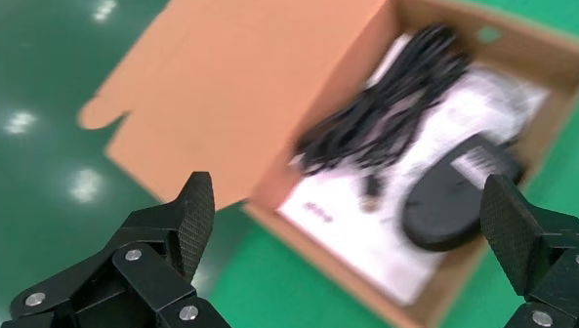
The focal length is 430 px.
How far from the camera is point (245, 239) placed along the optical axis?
41.0 cm

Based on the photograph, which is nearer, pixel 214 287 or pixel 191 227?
pixel 191 227

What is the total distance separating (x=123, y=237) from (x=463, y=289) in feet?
0.885

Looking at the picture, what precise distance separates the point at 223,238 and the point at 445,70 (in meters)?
0.264

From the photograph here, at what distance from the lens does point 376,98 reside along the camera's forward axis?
0.387 m

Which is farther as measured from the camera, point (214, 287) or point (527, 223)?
point (214, 287)

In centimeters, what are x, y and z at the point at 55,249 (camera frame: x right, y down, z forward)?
(-28.5, 10.4, 54.2)

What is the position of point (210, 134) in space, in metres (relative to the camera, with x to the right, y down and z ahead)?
(-0.075, -0.029, 0.417)

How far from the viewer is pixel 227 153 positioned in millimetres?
402

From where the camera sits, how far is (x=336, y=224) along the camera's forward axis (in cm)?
37.3

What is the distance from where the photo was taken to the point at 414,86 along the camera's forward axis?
0.378 meters

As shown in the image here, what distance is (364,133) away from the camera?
14.98 inches

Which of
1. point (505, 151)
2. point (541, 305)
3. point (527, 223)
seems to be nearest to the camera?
point (541, 305)

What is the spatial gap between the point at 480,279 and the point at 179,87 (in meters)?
0.340

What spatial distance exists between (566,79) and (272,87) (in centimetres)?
25.2

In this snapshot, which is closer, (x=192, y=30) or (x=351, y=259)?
(x=351, y=259)

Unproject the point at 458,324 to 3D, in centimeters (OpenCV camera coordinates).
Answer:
(12.5, 11.9, 30.5)

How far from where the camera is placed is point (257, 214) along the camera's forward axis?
380mm

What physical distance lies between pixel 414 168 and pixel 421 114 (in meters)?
0.050

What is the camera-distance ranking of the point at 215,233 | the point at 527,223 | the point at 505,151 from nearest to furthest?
1. the point at 527,223
2. the point at 505,151
3. the point at 215,233

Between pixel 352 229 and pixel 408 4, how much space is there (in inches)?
8.53

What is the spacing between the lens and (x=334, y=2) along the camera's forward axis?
0.412 meters

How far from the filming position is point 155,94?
1.522ft
